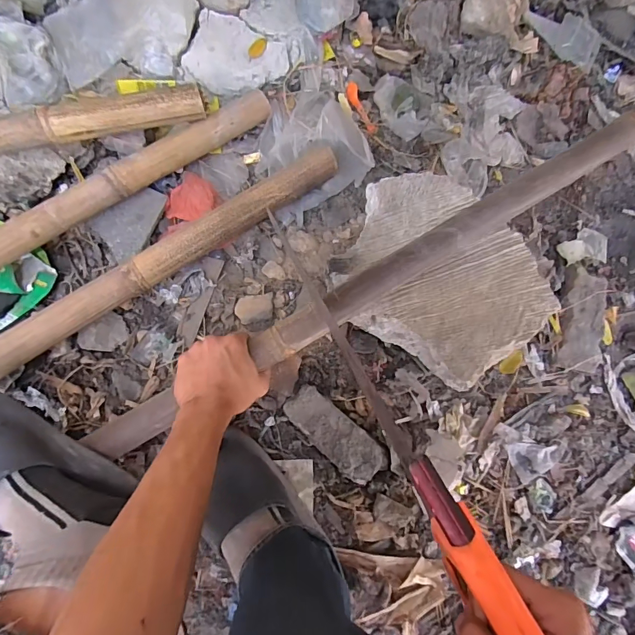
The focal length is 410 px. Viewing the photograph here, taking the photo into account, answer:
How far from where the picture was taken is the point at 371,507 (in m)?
0.580

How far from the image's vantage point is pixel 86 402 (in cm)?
56.7

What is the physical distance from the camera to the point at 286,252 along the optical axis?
638 millimetres

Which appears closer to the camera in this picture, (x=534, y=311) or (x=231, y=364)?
(x=231, y=364)

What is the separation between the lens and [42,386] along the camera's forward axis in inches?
21.93

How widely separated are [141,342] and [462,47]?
2.255ft

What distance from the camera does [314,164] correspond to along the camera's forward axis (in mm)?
590

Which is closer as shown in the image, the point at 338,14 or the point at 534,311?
the point at 534,311

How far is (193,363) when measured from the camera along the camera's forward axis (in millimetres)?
483

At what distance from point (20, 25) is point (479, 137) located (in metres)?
0.707

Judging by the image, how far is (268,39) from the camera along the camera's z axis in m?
0.626

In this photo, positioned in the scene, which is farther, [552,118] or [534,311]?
[552,118]

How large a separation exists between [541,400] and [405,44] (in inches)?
24.39

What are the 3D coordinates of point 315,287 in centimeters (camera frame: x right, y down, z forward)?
(-0.3, -4.5, 62.2)

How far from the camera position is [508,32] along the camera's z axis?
695 mm

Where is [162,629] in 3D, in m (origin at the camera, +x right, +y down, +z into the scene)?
(-0.105, 0.213, 0.282)

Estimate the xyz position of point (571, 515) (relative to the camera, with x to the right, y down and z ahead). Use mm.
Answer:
(384, 299, 627)

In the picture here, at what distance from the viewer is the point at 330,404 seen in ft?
1.867

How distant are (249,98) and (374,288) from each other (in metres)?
0.351

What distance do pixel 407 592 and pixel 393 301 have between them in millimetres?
393

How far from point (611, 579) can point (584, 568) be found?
4.9 centimetres

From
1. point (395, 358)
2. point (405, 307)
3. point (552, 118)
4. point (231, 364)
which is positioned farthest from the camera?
point (552, 118)

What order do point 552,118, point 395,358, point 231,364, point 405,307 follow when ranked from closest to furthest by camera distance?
point 231,364
point 405,307
point 395,358
point 552,118
